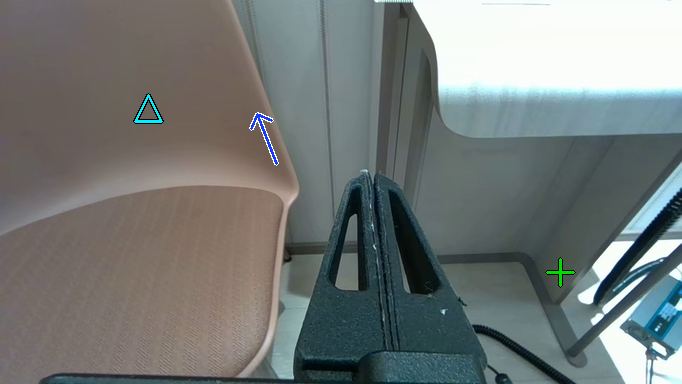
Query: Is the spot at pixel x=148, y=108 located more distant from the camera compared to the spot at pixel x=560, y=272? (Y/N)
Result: N
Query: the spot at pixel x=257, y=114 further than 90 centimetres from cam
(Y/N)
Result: N
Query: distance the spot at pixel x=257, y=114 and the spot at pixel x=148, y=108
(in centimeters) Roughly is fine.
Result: Roughly 19 centimetres
